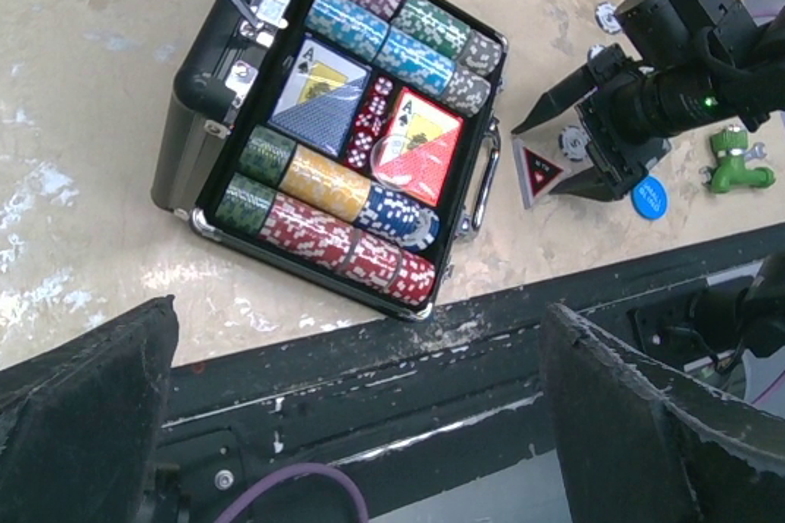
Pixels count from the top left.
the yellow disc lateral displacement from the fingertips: left: 4.7 centimetres
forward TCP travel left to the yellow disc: 26.4 centimetres
